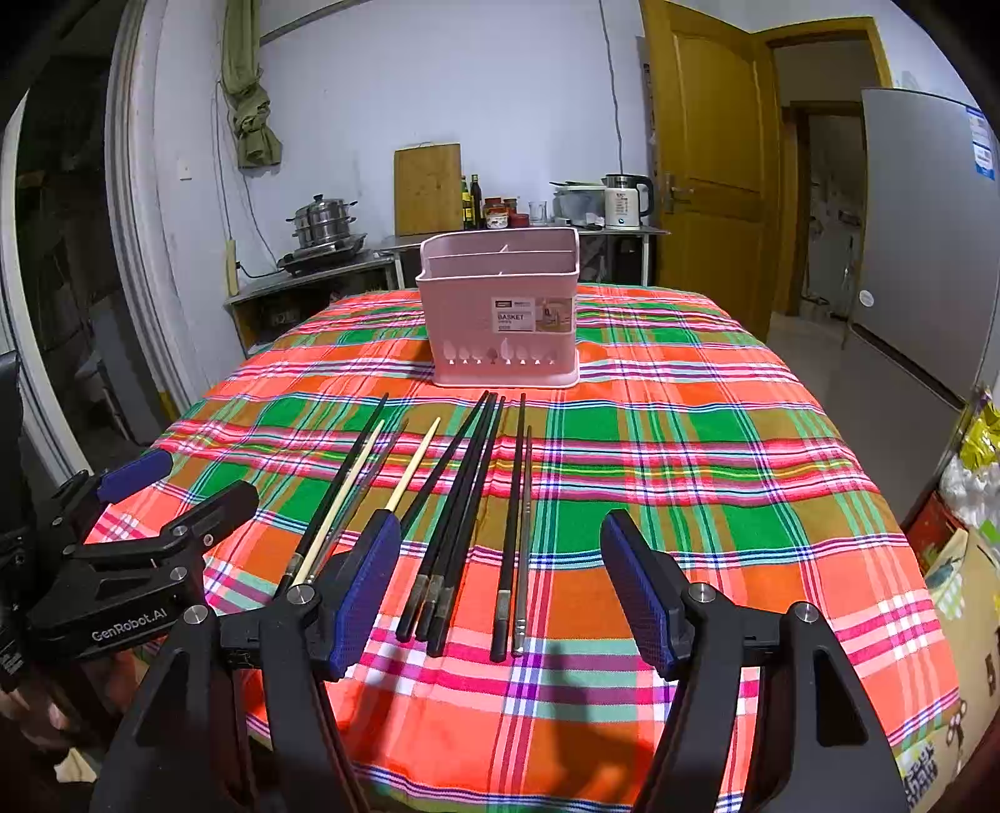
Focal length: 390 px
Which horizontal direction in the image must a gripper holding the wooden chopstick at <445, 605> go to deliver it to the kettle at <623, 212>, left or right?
right
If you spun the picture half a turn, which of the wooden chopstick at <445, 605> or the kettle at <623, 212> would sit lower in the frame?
the kettle
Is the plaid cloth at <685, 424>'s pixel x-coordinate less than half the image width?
no
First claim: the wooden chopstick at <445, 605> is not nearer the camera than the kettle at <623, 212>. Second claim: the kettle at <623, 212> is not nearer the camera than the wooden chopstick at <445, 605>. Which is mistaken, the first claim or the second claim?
the first claim
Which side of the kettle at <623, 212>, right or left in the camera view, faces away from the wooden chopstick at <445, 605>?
right
